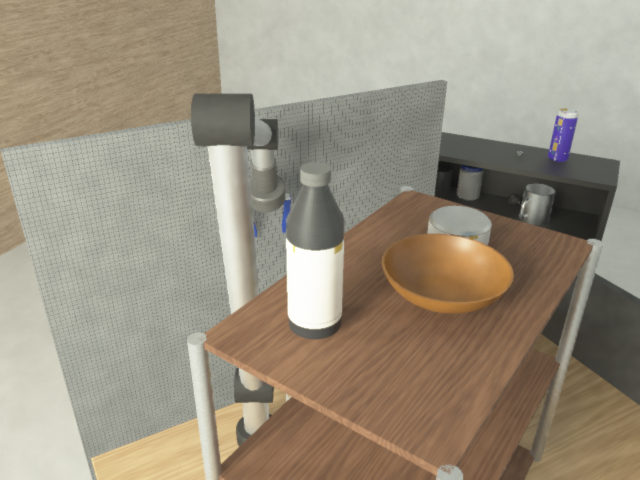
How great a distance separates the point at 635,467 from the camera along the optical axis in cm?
104.1

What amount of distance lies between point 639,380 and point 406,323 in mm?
735

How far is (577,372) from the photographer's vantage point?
4.097ft

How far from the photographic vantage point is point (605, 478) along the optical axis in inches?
40.17

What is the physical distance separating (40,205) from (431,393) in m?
0.853

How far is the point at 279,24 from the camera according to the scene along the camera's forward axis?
419.7cm

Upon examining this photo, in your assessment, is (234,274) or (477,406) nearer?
(477,406)

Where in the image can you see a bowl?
(447, 272)

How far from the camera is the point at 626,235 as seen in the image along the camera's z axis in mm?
3425

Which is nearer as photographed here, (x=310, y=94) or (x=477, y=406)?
(x=477, y=406)

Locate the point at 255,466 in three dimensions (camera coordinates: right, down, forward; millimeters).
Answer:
(-83, 292, 763)

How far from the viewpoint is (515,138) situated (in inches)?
150.71

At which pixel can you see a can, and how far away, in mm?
[460, 223], 808 mm

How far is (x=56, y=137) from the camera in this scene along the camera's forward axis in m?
3.334

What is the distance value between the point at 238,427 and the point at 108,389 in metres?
0.459

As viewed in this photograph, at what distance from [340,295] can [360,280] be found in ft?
0.369

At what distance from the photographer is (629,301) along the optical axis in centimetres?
113.2

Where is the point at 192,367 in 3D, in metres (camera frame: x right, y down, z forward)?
(-0.142, 0.142, 0.657)

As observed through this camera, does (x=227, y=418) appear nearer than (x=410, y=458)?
No
